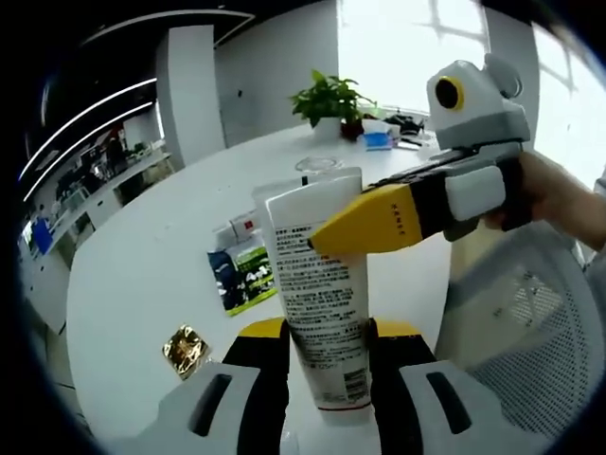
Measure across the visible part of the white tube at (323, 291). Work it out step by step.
Real span ≈ 4.6 cm
Endpoints: (279, 294), (367, 289)
Span in pixels = √((367 - 279)² + (294 - 289)²) = 88 px
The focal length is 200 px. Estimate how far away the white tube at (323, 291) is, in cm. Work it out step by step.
Depth = focal length · real span / span in pixels = 200 · 4.6 / 88 = 10.5 cm
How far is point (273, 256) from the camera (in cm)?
9.6
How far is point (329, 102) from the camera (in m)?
0.759
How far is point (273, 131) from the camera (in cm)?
262.2
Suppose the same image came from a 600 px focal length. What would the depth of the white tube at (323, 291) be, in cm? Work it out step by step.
Depth = focal length · real span / span in pixels = 600 · 4.6 / 88 = 31.4 cm
